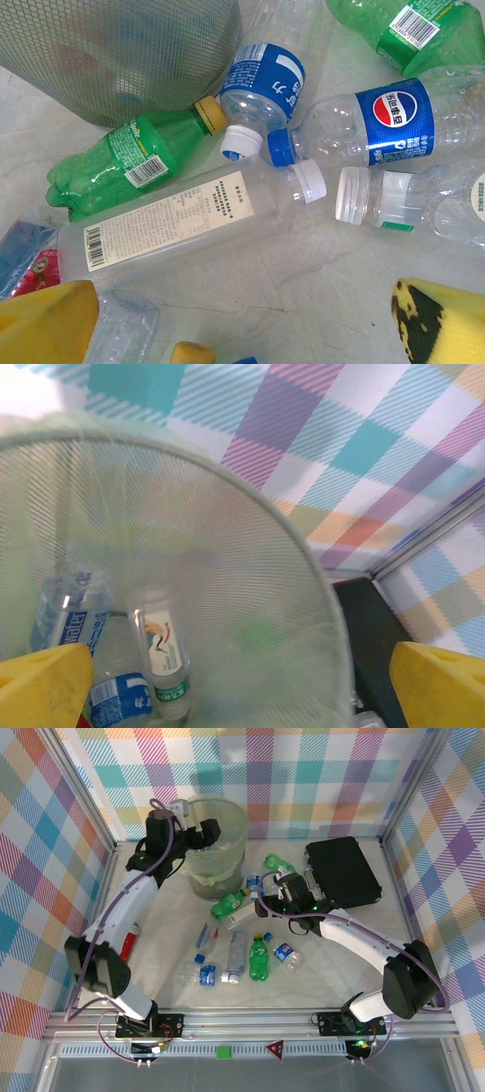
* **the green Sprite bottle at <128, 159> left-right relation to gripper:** left
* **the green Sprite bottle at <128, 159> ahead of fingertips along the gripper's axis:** 5.9 inches
